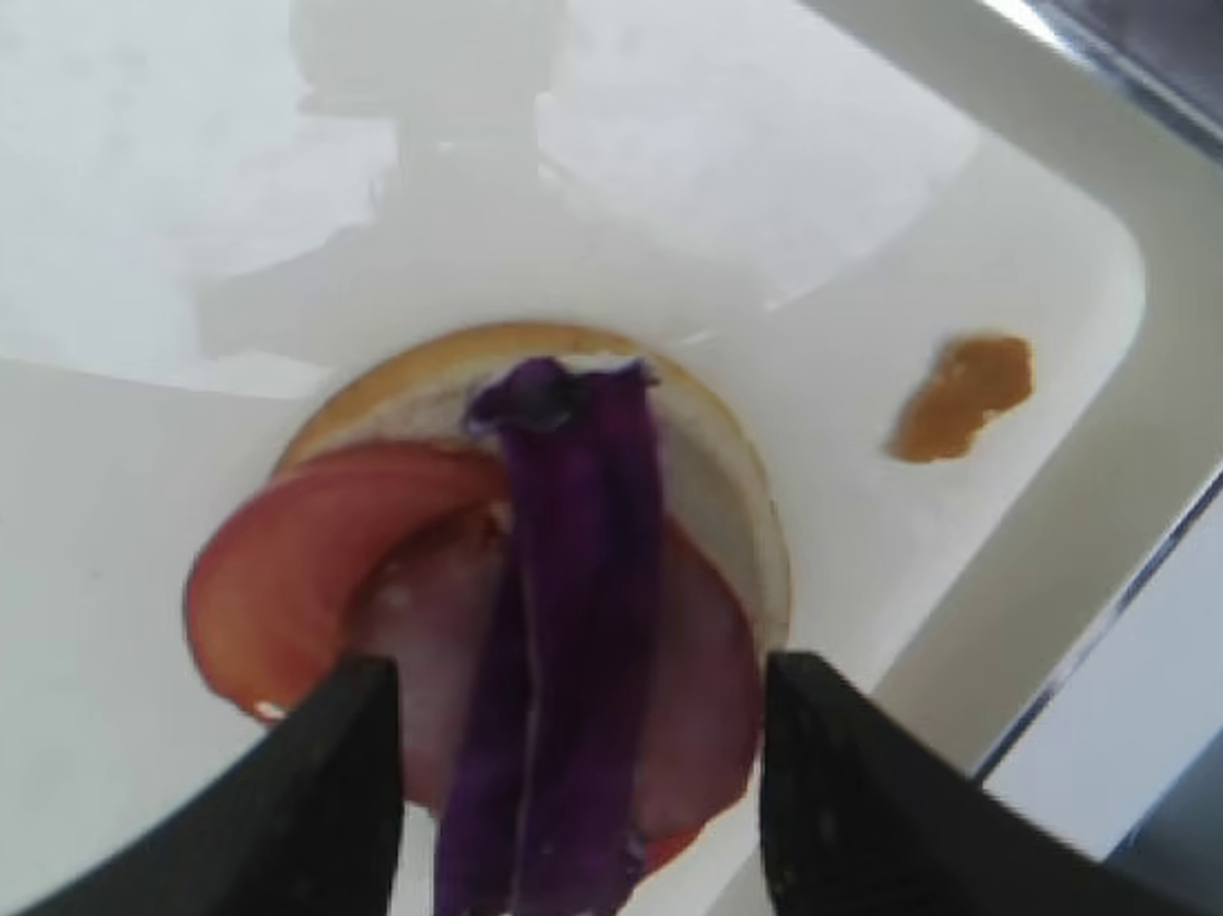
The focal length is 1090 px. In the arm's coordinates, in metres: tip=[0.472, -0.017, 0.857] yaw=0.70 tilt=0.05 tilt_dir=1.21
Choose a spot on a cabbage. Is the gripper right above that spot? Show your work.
Cabbage: pixel (563, 665)
Spot straight below the gripper: (575, 643)
Gap right in the image ~ -0.001 m
Gap up in the image ~ -0.003 m
Image right, in the arm's axes = (cos(yaw), sin(yaw)) = (cos(0.70), sin(0.70)) = (0.765, 0.644)
Image up, in the arm's axes = (-sin(yaw), cos(yaw)) = (-0.644, 0.765)
Move = gap right * image right + gap up * image up = -0.001 * (0.765, 0.644) + (-0.003) * (-0.644, 0.765) = (0.001, -0.003) m
Target = tip + move = (0.472, -0.017) + (0.001, -0.003) = (0.473, -0.020) m
Length of the move = sqrt(0.001**2 + (-0.003)**2) = 0.003 m
Lined up (within 0.02 m)? 0.003 < 0.02, so yes
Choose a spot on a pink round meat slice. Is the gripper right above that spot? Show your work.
Pink round meat slice: pixel (699, 692)
Spot straight below the gripper: (575, 643)
Gap right in the image ~ 0.019 m
Gap up in the image ~ -0.016 m
Image right, in the arm's axes = (cos(yaw), sin(yaw)) = (cos(0.70), sin(0.70)) = (0.765, 0.644)
Image up, in the arm's axes = (-sin(yaw), cos(yaw)) = (-0.644, 0.765)
Move = gap right * image right + gap up * image up = 0.019 * (0.765, 0.644) + (-0.016) * (-0.644, 0.765) = (0.025, 0.000) m
Target = tip + move = (0.472, -0.017) + (0.025, 0.000) = (0.497, -0.017) m
Length of the move = sqrt(0.025**2 + 0.000**2) = 0.025 m
Lined up (within 0.02 m)? 0.025 >= 0.02, so no
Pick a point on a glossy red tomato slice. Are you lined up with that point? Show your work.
Glossy red tomato slice: pixel (296, 590)
Spot straight below the gripper: (575, 643)
Gap right in the image ~ -0.040 m
Gap up in the image ~ -0.003 m
Image right, in the arm's axes = (cos(yaw), sin(yaw)) = (cos(0.70), sin(0.70)) = (0.765, 0.644)
Image up, in the arm's axes = (-sin(yaw), cos(yaw)) = (-0.644, 0.765)
Move = gap right * image right + gap up * image up = -0.040 * (0.765, 0.644) + (-0.003) * (-0.644, 0.765) = (-0.029, -0.028) m
Target = tip + move = (0.472, -0.017) + (-0.029, -0.028) = (0.443, -0.045) m
Length of the move = sqrt((-0.029)**2 + (-0.028)**2) = 0.040 m
Lined up (within 0.02 m)? 0.040 >= 0.02, so no
